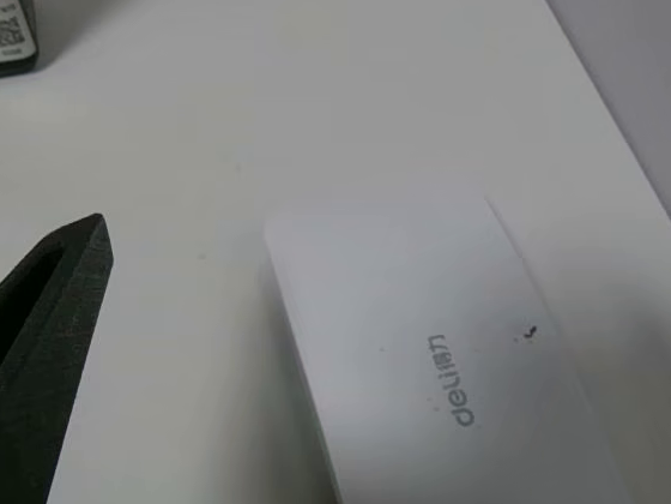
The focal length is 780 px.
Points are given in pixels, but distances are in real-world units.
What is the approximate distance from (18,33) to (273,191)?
94mm

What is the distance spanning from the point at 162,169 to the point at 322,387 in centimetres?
11.7

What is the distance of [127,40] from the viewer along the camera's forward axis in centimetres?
29.2

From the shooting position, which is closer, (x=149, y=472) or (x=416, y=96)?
(x=149, y=472)

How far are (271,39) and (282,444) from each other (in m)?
0.16

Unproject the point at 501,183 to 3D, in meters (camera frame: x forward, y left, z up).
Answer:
(0.280, -0.059, 0.024)

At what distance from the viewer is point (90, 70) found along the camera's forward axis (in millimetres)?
282

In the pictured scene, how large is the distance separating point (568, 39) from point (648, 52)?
0.164 ft

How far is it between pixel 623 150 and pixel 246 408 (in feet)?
0.56

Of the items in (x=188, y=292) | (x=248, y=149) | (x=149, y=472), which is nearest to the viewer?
(x=149, y=472)

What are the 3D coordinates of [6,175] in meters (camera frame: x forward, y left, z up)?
(0.257, 0.108, 0.025)

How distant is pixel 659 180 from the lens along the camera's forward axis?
26.9 centimetres

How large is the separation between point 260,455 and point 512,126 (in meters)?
0.16

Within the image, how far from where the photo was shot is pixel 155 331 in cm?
23.5

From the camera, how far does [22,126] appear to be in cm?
26.8

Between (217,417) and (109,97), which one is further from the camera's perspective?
(109,97)

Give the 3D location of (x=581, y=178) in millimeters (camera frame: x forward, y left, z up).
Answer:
(283, -89, 27)

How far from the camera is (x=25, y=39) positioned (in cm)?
24.7

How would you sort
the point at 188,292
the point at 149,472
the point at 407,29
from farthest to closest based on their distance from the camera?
the point at 407,29 > the point at 188,292 > the point at 149,472

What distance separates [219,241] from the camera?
255 mm

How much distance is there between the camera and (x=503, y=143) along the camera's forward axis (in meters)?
0.29

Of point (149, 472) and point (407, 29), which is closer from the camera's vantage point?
point (149, 472)

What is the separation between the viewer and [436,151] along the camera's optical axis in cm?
28.5
